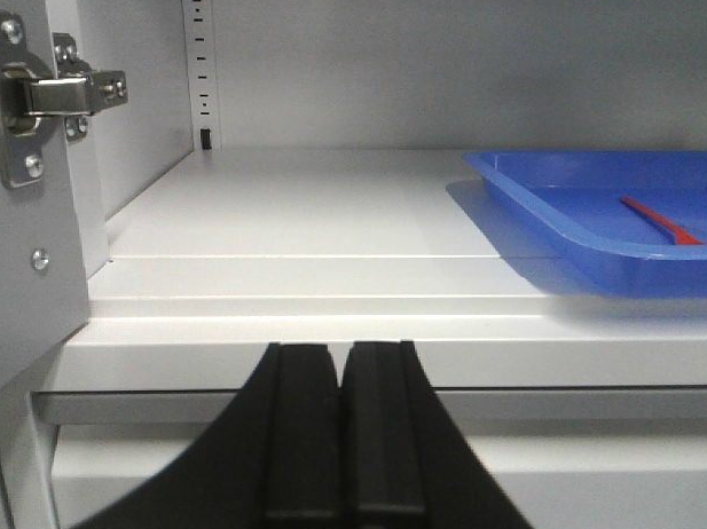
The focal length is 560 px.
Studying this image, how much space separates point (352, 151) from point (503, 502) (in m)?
0.582

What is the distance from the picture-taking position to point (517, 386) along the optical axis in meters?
0.263

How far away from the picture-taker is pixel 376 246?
347mm

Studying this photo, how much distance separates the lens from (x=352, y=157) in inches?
23.82

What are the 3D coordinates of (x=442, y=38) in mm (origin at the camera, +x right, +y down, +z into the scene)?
(99, -250, 618)

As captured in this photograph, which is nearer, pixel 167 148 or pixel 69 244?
pixel 69 244

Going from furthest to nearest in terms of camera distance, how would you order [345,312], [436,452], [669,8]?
[669,8]
[345,312]
[436,452]

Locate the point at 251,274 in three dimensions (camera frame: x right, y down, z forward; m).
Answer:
(-0.056, 0.005, 0.307)

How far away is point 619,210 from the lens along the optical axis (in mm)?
413

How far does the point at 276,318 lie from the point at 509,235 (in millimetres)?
175

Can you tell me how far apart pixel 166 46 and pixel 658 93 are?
538mm

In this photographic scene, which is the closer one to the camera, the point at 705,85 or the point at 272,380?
the point at 272,380

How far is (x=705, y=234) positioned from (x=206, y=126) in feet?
1.623

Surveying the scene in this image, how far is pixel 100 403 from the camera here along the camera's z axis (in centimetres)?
26.1

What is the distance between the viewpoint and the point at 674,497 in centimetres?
28.2

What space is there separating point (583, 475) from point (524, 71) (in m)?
0.486

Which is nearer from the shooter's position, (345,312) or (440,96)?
(345,312)

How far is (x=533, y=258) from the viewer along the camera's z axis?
1.073 feet

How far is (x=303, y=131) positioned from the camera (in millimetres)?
648

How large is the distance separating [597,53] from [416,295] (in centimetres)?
49.3

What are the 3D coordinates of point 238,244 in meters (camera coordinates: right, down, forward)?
(-0.072, -0.012, 0.350)

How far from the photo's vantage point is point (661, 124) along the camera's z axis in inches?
26.00

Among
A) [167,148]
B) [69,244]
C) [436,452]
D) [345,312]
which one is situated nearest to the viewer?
[436,452]
